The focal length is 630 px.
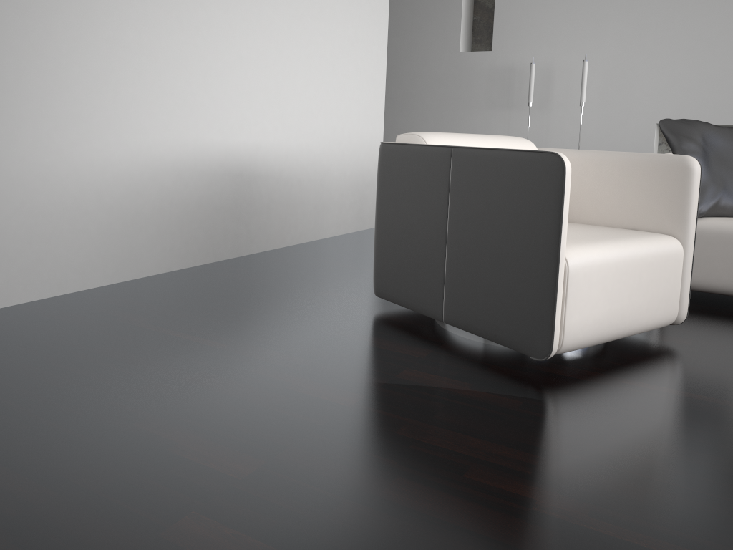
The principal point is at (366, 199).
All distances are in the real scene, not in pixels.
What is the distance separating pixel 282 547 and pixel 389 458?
1.17ft

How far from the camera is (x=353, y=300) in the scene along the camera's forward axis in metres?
2.61

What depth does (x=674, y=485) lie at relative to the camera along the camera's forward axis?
1.29 metres

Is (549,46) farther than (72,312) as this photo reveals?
Yes

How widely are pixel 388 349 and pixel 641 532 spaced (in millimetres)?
1003

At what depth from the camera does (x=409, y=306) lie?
2328mm

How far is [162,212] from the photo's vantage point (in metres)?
2.92

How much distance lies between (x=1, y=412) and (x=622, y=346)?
73.4 inches

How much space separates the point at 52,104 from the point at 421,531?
81.6 inches

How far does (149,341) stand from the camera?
2.02 meters

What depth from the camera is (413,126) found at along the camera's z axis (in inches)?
241

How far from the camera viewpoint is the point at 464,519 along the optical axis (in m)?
1.14

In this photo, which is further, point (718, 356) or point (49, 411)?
point (718, 356)

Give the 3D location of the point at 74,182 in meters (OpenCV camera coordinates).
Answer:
(-1.17, -0.07, 2.52)

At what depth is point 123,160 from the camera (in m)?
2.71

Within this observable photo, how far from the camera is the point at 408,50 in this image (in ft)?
20.0

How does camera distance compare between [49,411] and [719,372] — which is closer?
[49,411]

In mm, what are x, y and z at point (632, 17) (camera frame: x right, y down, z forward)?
(2141, -1463, 5075)

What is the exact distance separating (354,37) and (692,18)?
2686 millimetres

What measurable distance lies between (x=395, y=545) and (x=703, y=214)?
228 cm

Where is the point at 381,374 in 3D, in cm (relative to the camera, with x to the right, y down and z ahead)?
(4, 50, 182)

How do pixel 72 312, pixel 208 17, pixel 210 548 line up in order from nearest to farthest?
pixel 210 548 → pixel 72 312 → pixel 208 17

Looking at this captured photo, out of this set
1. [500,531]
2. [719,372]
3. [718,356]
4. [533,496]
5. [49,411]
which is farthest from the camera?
[718,356]
